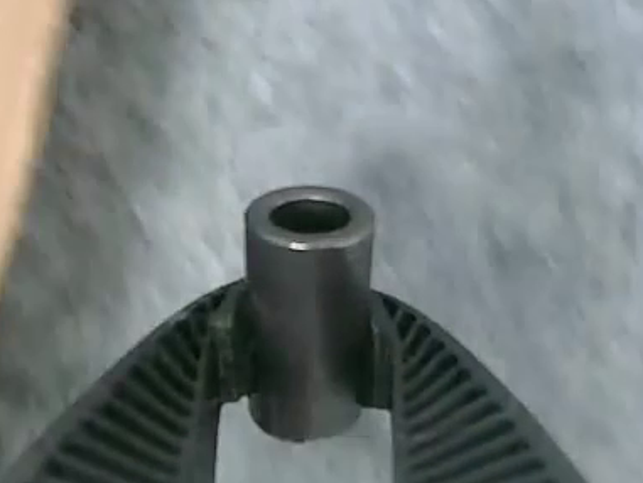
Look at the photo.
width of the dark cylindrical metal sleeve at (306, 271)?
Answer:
From the image, the width of the dark cylindrical metal sleeve at (306, 271) is estimated at 1.7 cm.
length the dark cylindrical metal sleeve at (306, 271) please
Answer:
Tip to tip, the dark cylindrical metal sleeve at (306, 271) measures about 3.8 cm.
